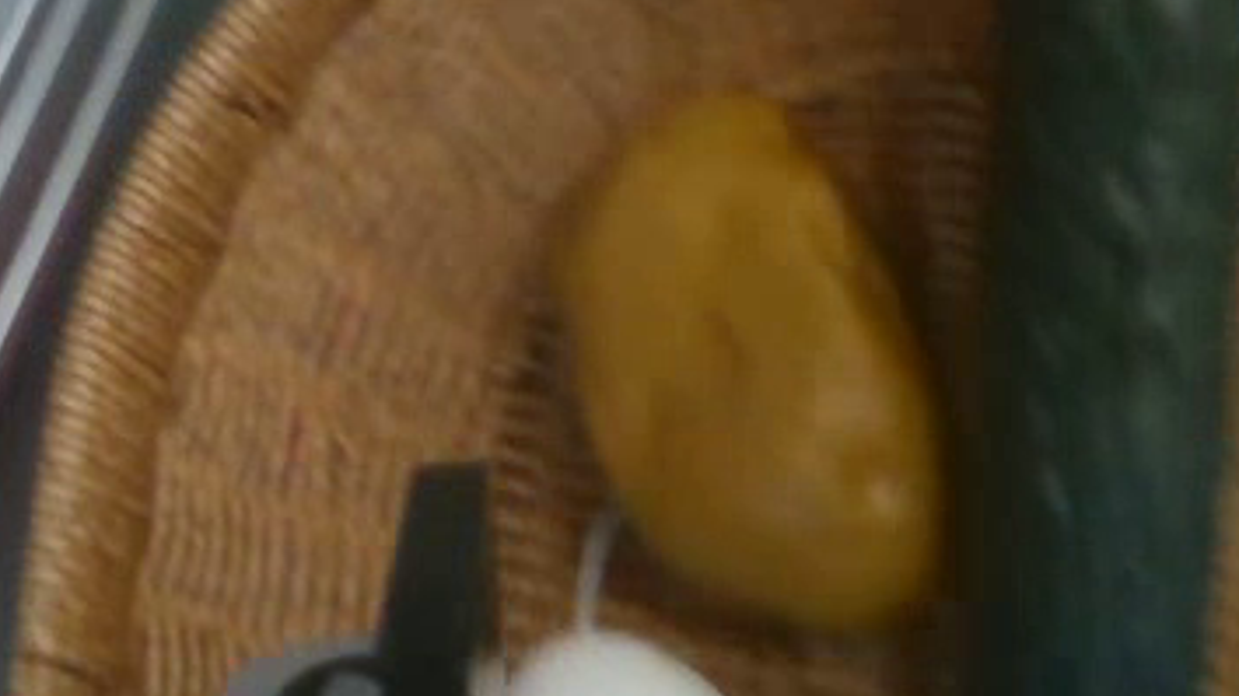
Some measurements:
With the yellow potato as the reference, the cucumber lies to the right in the picture.
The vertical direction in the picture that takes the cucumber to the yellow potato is down.
